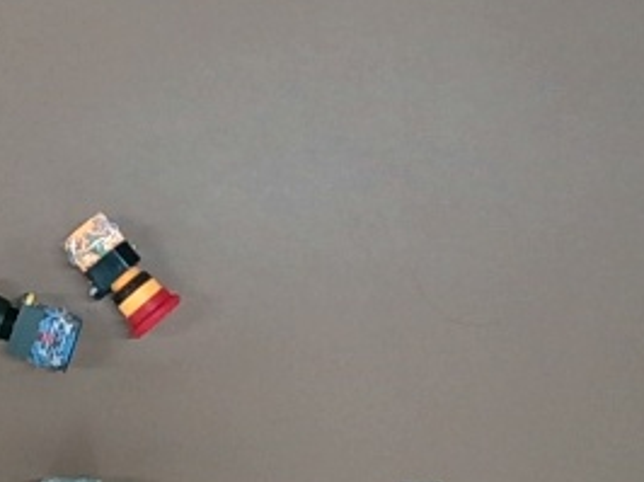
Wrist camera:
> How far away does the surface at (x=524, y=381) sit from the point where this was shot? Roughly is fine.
25 in
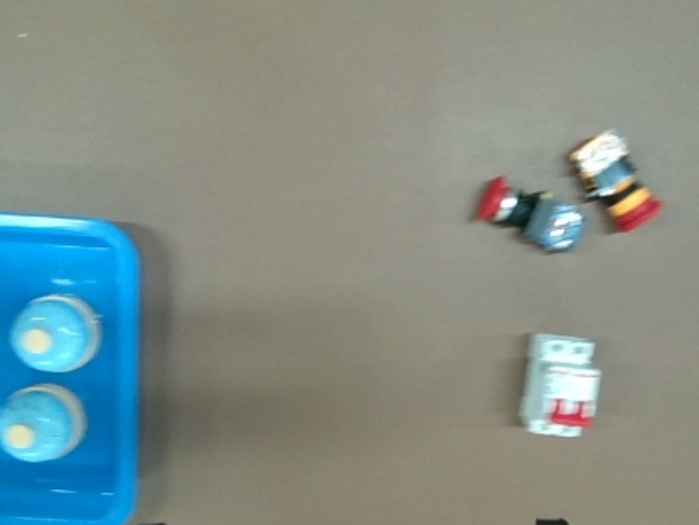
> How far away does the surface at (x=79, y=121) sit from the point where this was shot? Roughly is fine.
21 in
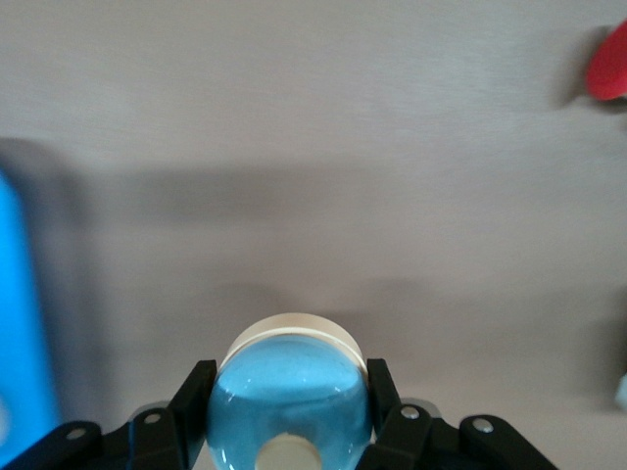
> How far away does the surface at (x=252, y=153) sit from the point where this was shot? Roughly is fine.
8 in
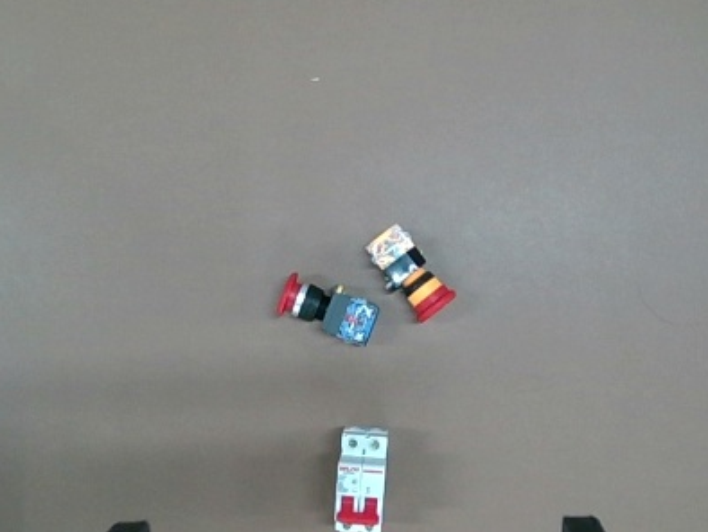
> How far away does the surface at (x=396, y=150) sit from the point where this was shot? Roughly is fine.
23 in
